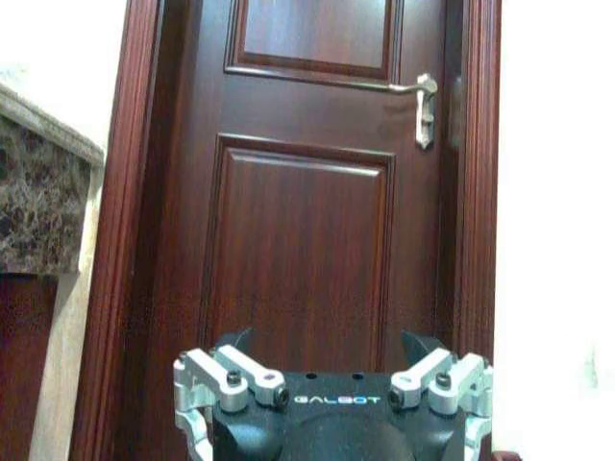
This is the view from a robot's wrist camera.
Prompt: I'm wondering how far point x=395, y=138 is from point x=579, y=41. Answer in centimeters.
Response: approx. 42.7 cm

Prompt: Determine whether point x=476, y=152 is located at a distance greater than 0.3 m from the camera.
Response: yes

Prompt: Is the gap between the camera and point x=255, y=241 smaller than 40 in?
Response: yes

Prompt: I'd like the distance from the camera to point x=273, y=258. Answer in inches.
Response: approx. 29.3 in

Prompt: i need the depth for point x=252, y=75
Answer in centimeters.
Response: approx. 78.3 cm

